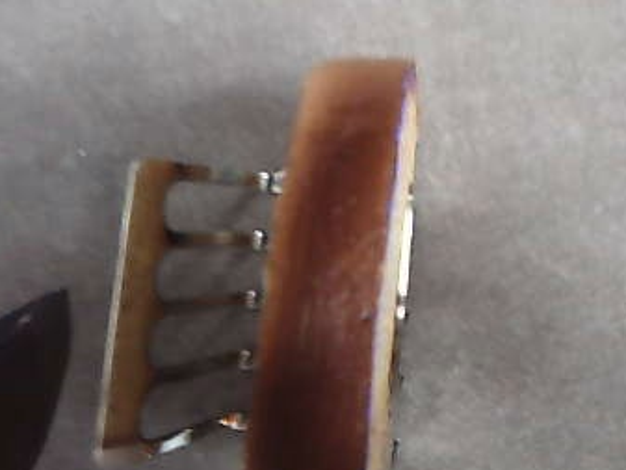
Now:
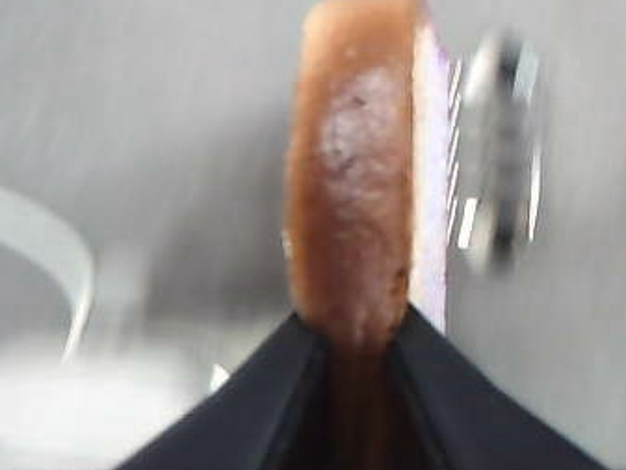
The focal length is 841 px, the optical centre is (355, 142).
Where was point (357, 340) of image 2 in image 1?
moved
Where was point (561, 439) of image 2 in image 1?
on the gripper
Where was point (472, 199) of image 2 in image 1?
hidden
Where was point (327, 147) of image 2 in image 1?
moved
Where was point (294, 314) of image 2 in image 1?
on the gripper
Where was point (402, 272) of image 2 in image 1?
moved
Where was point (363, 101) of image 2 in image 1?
moved
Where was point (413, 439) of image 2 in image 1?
on the gripper
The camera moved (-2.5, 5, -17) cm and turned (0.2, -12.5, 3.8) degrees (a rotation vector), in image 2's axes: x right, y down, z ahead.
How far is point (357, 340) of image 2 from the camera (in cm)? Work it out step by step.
Match in image 1: it moved, so can't triangulate
Estimated depth ≈ 10.7 cm
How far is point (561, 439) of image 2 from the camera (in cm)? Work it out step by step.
Match in image 1: it moves with the camera, so can't triangulate
Estimated depth ≈ 8.3 cm
